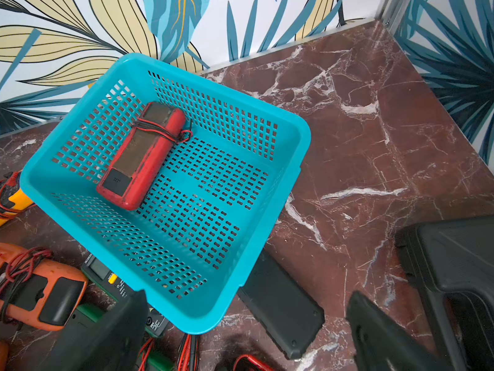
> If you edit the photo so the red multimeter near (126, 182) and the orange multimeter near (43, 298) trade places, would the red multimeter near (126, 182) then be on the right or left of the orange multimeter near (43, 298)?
left
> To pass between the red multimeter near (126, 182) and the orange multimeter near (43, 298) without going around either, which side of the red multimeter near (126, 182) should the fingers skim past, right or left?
left
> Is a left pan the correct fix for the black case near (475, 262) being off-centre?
no
